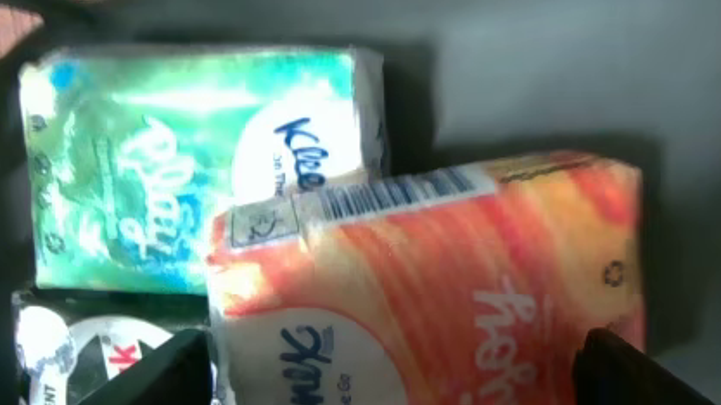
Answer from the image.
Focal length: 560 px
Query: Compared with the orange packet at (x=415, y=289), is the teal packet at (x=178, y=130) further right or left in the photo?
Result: left
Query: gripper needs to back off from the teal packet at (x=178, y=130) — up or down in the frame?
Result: down
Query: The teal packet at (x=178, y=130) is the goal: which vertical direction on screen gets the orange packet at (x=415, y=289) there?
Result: up
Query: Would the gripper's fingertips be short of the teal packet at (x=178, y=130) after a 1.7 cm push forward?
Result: yes
